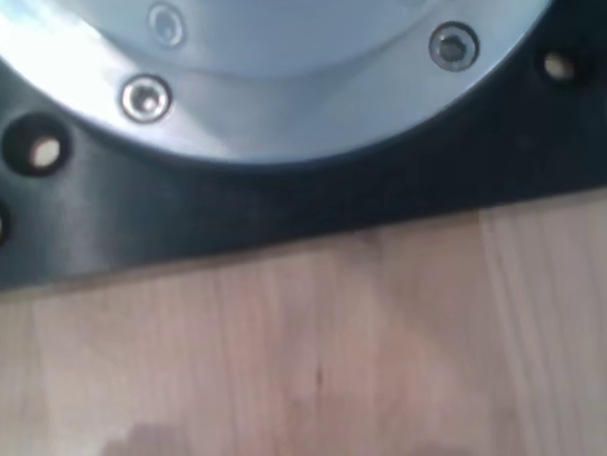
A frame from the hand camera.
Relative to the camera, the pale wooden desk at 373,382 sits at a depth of 17.1 cm.
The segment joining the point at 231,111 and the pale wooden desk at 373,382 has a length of 5.6 cm.
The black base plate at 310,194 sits 16.0 cm from the camera.
